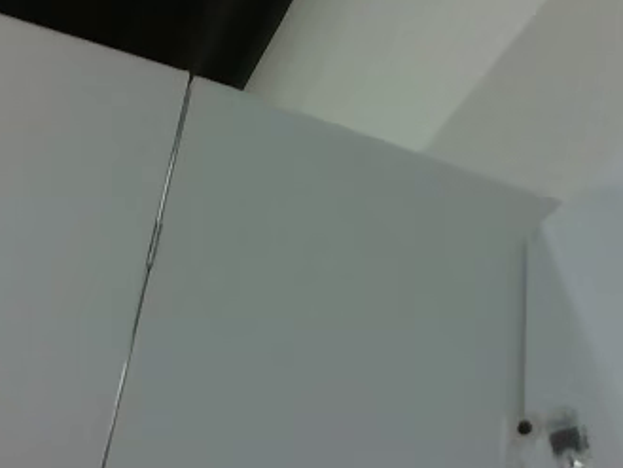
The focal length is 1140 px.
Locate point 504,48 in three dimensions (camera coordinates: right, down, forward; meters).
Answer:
(0.239, -0.229, 1.436)

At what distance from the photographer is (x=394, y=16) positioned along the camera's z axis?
1.941m

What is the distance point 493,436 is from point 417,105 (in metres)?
0.844

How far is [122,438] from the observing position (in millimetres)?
845

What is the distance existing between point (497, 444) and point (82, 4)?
3.096m

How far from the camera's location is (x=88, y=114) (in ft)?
3.184

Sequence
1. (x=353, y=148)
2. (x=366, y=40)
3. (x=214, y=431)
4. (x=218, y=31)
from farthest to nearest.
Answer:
(x=218, y=31)
(x=366, y=40)
(x=353, y=148)
(x=214, y=431)

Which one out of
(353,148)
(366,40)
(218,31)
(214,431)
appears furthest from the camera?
(218,31)

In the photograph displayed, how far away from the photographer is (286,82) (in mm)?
2633

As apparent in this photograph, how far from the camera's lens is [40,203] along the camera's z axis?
0.920m

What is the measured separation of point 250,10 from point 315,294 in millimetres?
2379

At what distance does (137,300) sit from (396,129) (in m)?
0.908

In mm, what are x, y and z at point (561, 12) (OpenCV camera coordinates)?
(280, -248, 1307)

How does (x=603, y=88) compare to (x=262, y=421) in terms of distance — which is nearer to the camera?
(x=262, y=421)

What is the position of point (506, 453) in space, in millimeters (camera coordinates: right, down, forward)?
(157, 177, 919)

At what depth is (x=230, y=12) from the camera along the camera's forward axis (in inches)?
127.75

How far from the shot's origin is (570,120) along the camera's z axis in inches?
47.50

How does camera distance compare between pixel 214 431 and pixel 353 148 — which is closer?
pixel 214 431

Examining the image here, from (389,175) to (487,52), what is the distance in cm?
52.1

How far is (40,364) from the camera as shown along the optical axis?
857 millimetres

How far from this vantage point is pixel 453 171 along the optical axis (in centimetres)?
105.2

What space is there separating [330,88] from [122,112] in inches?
50.05
